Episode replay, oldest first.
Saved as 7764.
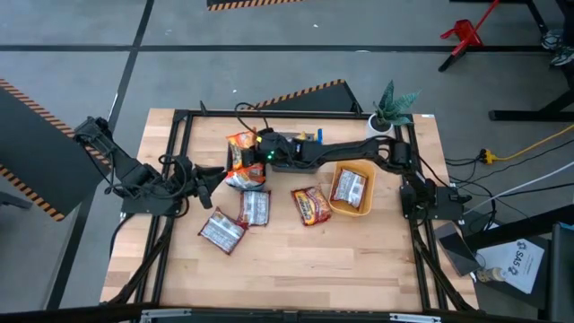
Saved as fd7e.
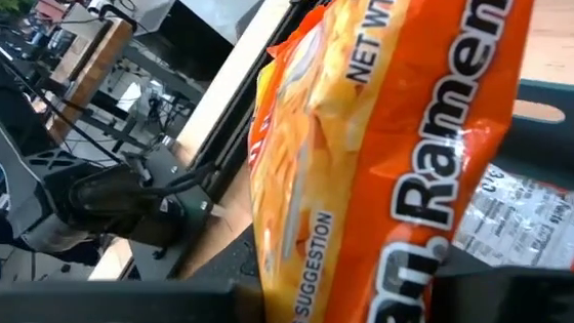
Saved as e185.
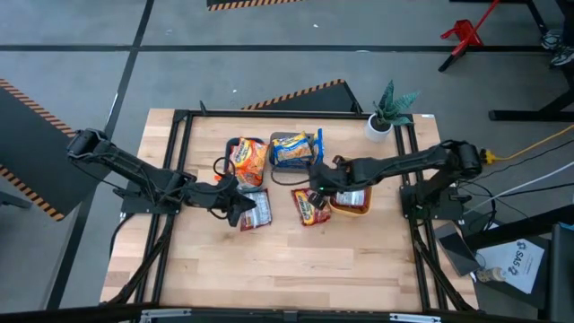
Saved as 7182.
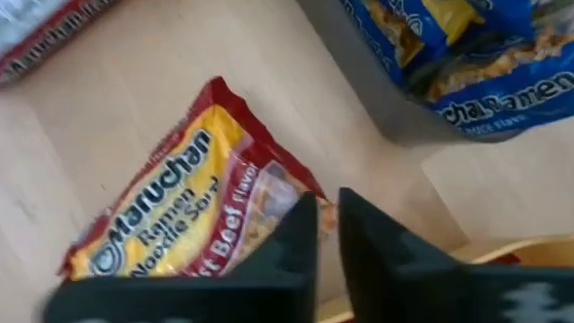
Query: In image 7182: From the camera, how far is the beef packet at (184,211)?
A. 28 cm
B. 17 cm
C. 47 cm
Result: B
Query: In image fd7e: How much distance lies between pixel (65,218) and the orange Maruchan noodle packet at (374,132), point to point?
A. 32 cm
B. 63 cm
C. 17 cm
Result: A
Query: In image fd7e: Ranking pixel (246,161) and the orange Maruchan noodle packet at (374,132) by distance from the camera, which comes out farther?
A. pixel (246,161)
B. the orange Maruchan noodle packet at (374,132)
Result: A
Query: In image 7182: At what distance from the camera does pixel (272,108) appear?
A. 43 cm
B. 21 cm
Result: B
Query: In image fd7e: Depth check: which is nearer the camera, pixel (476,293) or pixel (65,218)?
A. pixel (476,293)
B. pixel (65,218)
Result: A
